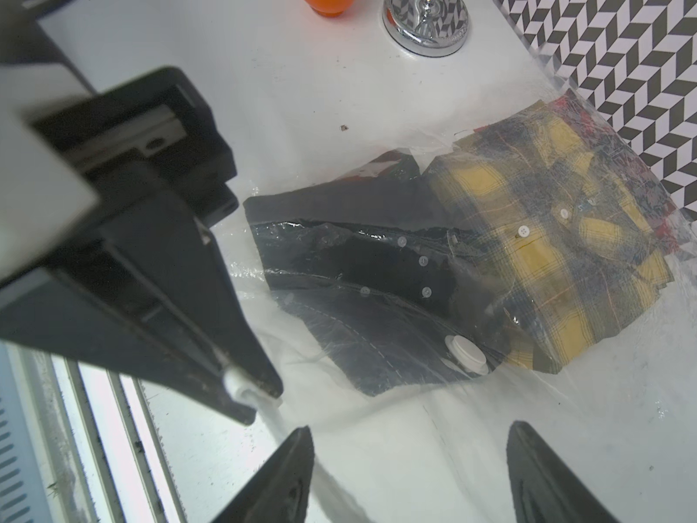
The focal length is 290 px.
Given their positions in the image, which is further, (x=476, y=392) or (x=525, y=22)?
(x=525, y=22)

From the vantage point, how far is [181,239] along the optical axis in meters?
0.101

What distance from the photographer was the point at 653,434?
1.125ft

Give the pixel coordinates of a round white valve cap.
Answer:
(468, 352)

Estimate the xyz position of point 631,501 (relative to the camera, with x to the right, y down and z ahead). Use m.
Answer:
(0.341, 0.271, 0.319)

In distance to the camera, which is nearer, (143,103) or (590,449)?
(143,103)

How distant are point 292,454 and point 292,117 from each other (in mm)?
424

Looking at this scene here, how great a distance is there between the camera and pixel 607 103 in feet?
1.417

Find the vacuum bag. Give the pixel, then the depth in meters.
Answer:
[518,399], 0.343 meters

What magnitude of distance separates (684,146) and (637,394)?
0.325m

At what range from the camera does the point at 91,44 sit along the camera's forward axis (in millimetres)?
430

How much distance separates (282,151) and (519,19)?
487 millimetres

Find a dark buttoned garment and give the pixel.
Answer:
(381, 281)

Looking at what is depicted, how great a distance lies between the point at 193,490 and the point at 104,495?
0.076 meters

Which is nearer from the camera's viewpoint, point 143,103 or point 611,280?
point 143,103

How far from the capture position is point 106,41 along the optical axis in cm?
43.4

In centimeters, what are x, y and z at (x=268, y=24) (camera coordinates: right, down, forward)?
(-12.1, -34.4, 47.5)

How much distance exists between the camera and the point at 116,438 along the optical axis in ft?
0.988

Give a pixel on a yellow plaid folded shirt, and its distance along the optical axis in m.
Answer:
(562, 272), 0.315 m

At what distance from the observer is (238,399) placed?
4.94 inches

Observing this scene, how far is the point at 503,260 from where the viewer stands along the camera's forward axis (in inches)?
12.33
